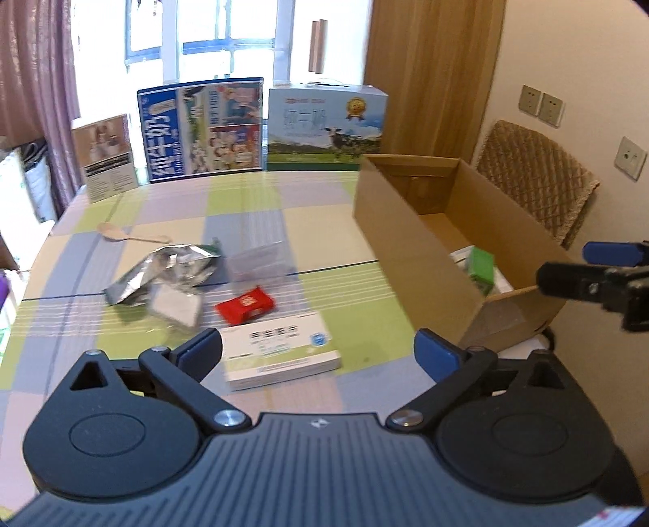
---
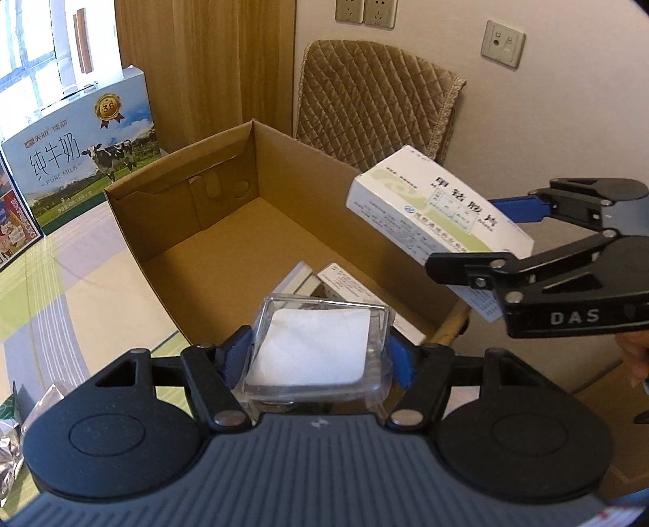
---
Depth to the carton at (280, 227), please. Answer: 410 millimetres
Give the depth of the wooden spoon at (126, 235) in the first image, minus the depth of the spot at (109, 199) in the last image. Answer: 195 millimetres
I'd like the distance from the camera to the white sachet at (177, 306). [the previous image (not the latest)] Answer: 323 millimetres
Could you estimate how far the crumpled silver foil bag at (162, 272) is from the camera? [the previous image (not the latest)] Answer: 359 millimetres
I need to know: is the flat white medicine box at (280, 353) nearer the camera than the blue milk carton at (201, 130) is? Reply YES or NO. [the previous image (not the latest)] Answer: YES
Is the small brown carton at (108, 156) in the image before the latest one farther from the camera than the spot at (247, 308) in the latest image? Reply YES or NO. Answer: YES
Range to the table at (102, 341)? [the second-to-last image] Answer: 304 millimetres
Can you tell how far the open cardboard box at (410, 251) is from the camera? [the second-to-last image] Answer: 350 millimetres
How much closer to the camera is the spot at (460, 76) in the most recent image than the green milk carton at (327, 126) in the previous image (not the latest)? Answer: 139 millimetres
